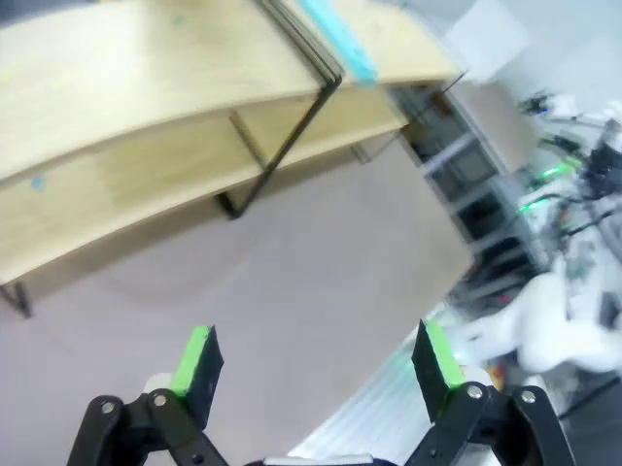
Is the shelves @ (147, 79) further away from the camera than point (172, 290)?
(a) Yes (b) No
(b) No
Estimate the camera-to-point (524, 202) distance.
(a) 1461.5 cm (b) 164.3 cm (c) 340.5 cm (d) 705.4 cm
(b) 164.3 cm
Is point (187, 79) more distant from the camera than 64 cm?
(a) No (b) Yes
(a) No
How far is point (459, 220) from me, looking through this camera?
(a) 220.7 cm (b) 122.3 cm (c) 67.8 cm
(a) 220.7 cm
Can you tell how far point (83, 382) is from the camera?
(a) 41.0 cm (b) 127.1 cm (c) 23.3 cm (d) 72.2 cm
(a) 41.0 cm
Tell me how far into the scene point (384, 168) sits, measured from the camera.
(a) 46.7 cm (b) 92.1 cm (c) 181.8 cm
(b) 92.1 cm
